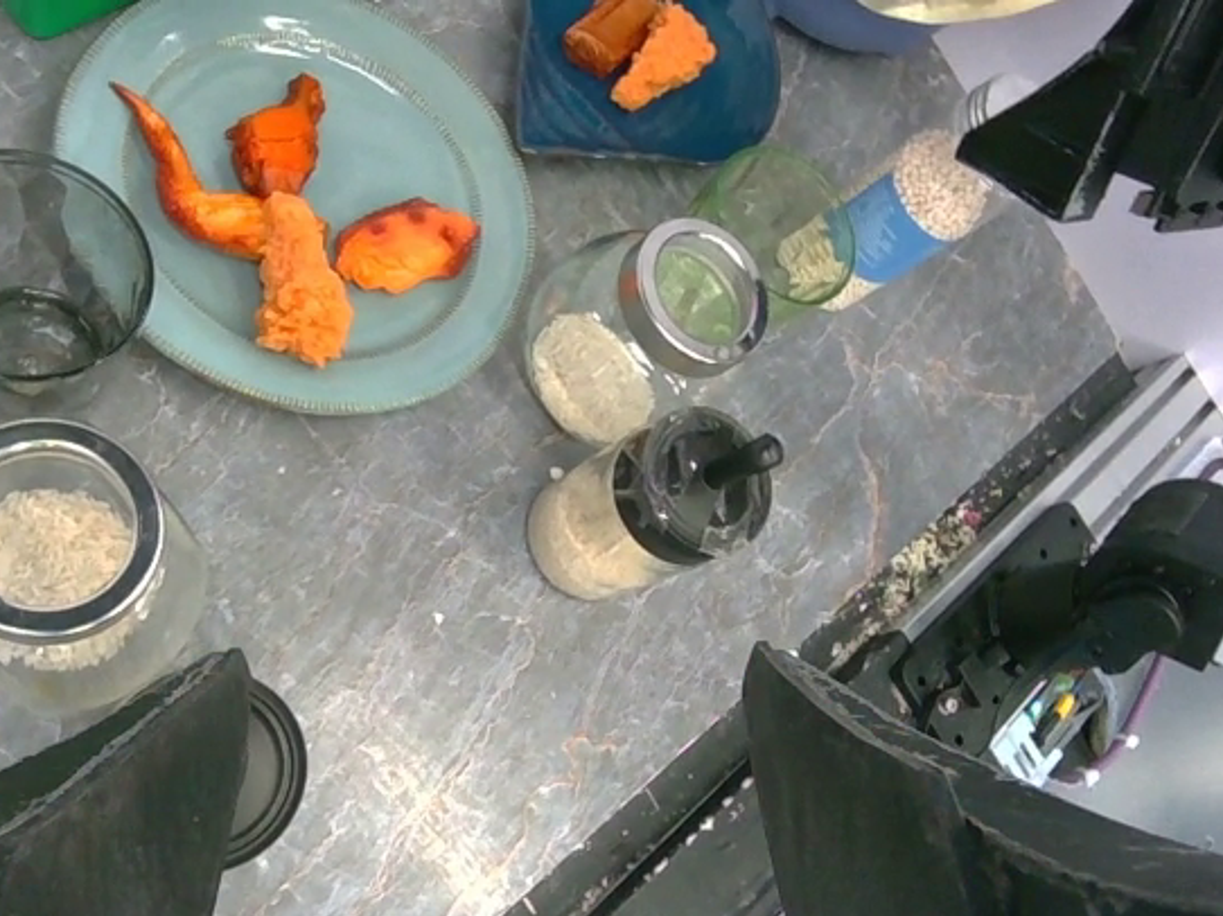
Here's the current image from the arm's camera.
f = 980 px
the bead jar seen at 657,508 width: 5.9 centimeters.
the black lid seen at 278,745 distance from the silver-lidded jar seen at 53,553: 9.3 centimeters.
